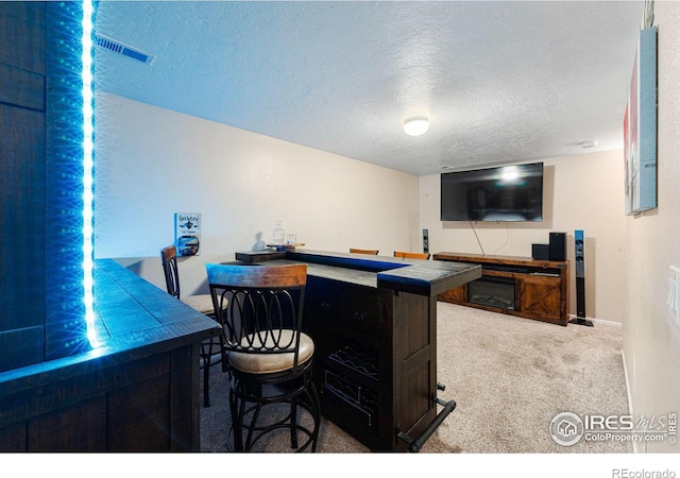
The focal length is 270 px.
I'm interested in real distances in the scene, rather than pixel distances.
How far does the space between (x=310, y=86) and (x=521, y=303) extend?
396cm

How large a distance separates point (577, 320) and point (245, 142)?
4960mm

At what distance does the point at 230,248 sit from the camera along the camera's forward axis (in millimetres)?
2963

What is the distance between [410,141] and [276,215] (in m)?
1.94

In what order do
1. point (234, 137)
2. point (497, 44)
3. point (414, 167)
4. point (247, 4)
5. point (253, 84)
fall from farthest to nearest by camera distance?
point (414, 167), point (234, 137), point (253, 84), point (497, 44), point (247, 4)

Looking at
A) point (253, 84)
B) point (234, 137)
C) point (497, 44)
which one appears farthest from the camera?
point (234, 137)

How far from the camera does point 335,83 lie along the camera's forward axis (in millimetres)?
2061

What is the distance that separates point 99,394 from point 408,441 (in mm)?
1428

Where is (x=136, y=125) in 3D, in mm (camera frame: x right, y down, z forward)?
(-1798, -1000, 2369)

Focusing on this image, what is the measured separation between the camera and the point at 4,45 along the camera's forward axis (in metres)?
0.56

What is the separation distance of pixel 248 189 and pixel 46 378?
8.84 feet

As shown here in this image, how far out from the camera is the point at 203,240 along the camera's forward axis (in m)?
2.77

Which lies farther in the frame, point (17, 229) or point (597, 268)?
point (597, 268)

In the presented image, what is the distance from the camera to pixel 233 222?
2.98 m

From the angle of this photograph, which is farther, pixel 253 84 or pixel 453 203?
pixel 453 203

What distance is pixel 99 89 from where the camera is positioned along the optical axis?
7.22ft

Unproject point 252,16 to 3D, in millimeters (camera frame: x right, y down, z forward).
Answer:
(-463, -1175, 1415)

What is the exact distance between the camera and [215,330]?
81 centimetres

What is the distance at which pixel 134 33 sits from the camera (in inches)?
60.3

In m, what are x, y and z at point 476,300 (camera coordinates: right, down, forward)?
(2.21, 0.99, 4.33)

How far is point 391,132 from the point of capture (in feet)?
10.2

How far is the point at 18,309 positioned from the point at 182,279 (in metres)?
2.24

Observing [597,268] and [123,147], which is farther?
[597,268]
